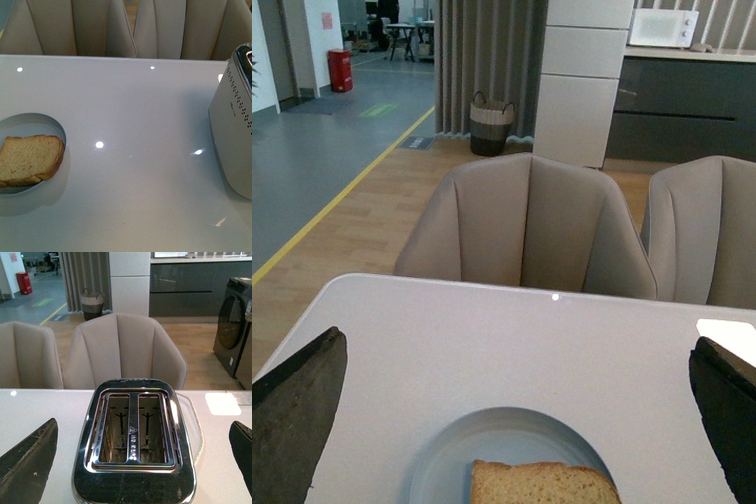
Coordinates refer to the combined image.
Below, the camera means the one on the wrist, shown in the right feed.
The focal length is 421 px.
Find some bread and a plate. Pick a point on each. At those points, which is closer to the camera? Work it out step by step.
Bread: at (543, 485), depth ≈ 39.6 cm
Plate: at (458, 457), depth ≈ 44.9 cm
Depths: 39.6 < 44.9
Closer to the camera: bread
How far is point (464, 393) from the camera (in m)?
0.537
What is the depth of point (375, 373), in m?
0.568
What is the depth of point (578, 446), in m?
0.445
